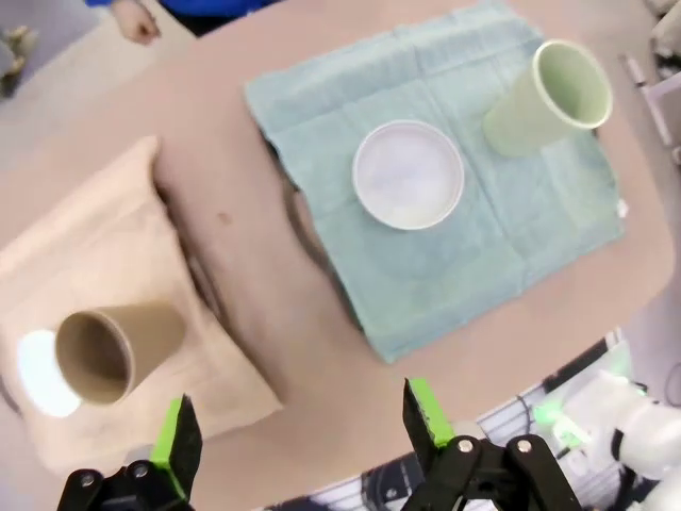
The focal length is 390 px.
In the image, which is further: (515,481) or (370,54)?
(370,54)

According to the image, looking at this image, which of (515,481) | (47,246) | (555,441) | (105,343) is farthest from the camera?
(555,441)

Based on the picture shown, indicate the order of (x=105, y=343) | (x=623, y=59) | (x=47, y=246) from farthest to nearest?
1. (x=623, y=59)
2. (x=47, y=246)
3. (x=105, y=343)

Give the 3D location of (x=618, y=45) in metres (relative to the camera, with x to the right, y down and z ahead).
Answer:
(1.309, -0.996, 1.198)

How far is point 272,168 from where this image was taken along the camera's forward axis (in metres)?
0.432

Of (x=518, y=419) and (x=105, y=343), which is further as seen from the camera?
(x=518, y=419)

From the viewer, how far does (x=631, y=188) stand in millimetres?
437

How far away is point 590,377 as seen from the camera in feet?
1.866

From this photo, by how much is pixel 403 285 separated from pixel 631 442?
1.385 feet

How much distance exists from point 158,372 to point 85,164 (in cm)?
28.8

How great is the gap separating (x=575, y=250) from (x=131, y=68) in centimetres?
165.7

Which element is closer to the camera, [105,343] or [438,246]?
[105,343]

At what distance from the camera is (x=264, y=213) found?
0.434m

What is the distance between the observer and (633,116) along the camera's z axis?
127.8cm

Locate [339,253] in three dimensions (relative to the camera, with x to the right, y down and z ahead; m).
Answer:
(0.009, -0.011, 0.421)

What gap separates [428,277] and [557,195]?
0.657 ft

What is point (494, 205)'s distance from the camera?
0.428 meters

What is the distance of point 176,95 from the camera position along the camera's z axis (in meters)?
0.429

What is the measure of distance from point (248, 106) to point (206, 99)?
5.6 centimetres

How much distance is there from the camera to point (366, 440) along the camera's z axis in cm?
44.0

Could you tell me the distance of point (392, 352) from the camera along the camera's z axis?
0.436 meters

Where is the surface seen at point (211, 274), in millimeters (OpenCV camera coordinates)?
(-140, 12, 435)

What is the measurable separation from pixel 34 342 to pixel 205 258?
10.57 inches
